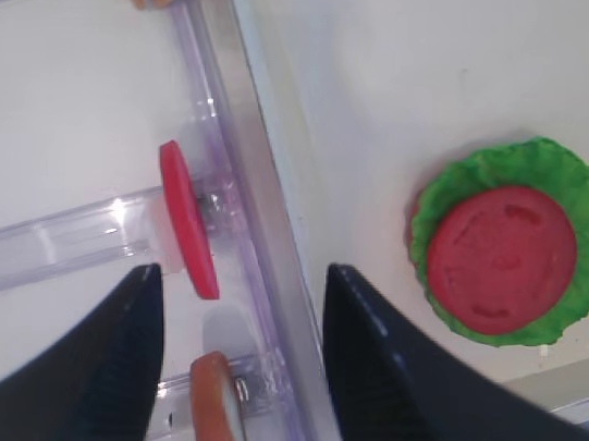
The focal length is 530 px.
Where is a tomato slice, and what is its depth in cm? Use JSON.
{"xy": [503, 250], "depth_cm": 28.9}
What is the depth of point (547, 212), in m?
0.28
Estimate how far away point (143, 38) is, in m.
0.29
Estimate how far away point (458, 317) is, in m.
0.30
